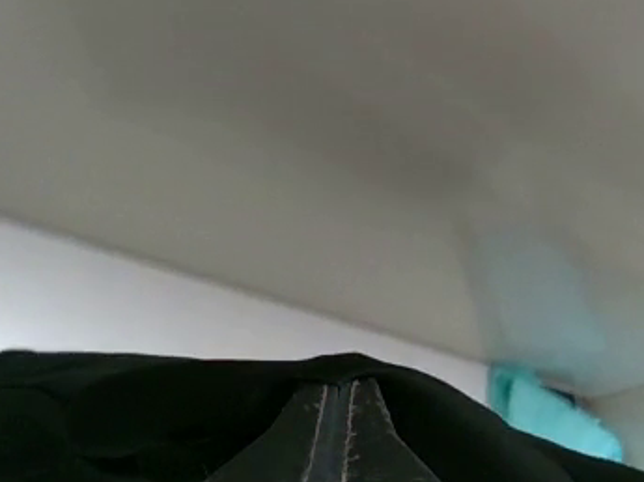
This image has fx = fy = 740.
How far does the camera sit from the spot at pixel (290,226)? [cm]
approximately 61.4 centimeters

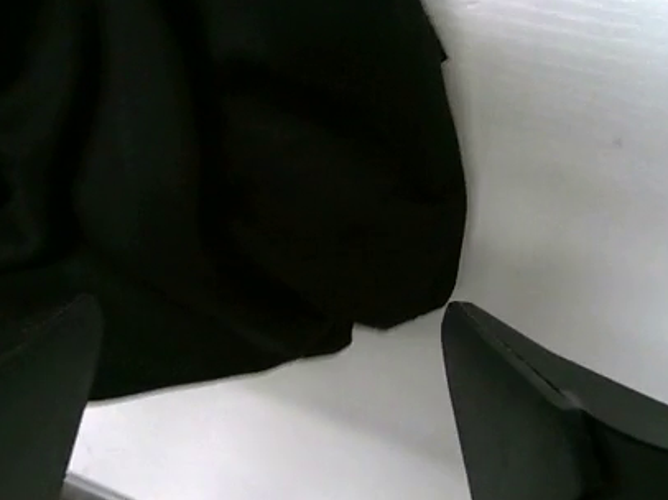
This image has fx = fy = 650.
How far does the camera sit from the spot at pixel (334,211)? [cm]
approximately 20.3 centimeters

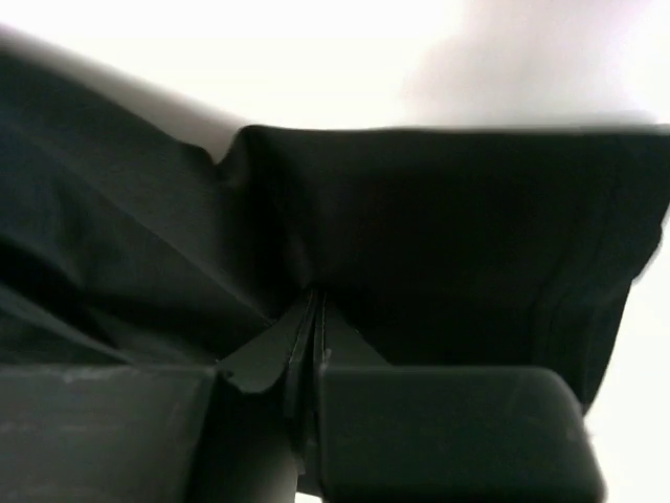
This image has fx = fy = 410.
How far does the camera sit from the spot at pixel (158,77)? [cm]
approximately 11.4 centimeters

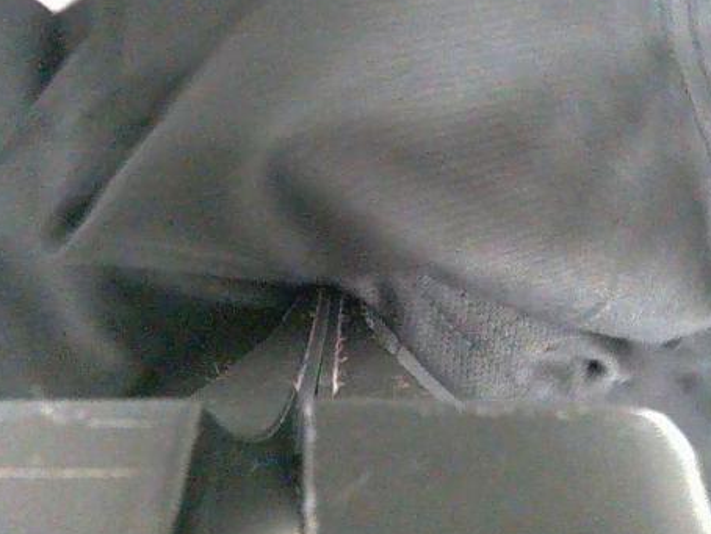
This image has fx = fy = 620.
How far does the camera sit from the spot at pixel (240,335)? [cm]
approximately 14.6 centimeters

